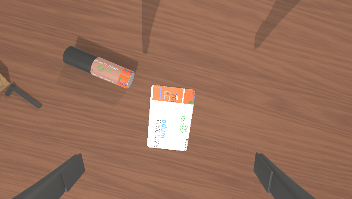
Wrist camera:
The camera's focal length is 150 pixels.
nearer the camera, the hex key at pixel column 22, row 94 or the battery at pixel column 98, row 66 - The battery
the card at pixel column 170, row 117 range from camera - 0.193 metres
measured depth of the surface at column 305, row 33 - 0.165 metres
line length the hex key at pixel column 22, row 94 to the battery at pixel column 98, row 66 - 0.112 metres
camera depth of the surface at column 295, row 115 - 0.191 metres
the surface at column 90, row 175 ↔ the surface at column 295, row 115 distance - 0.291 metres
